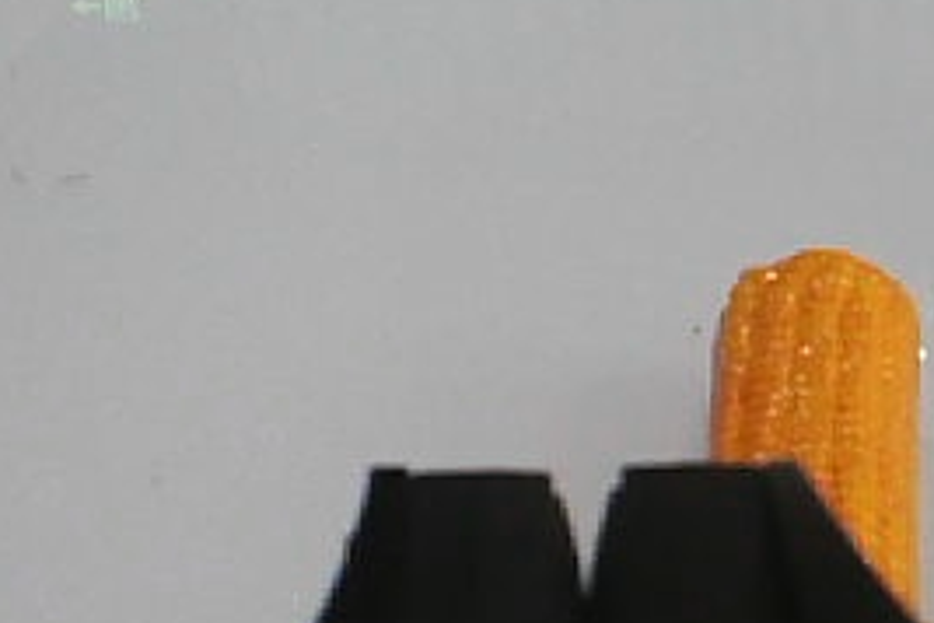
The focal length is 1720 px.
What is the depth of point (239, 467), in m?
0.421
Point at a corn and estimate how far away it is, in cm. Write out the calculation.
Position in the image: (820, 400)
Opposite edges: (711, 430), (918, 430)
Apparent size = 918 − 711 = 207 px
Actual size ≈ 4.2 cm
Depth = focal length × actual size / apparent size = 1720 × 4.2 / 207 = 34.9 cm
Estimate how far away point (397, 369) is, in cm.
44.9
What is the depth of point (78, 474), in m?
0.426
